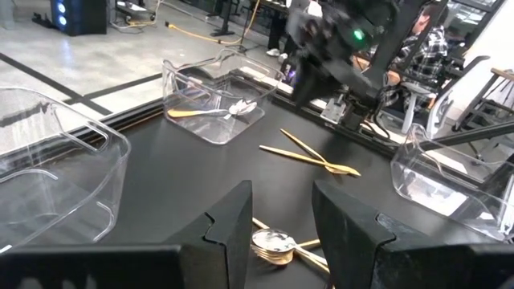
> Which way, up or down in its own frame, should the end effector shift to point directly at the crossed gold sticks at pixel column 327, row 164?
down
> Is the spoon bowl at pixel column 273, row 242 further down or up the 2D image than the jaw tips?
down
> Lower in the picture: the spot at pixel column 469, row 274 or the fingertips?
the spot at pixel column 469, row 274
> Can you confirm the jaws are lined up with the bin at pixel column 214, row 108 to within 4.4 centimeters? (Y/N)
N
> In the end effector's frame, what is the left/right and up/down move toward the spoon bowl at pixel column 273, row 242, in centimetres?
right by 1 centimeter, then down by 17 centimeters
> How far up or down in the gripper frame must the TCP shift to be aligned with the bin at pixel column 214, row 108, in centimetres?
down by 4 centimeters
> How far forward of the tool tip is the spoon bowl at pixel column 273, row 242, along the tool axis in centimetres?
around 17 centimeters
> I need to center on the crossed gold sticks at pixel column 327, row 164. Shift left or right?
right
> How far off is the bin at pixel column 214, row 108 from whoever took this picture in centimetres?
around 49 centimeters
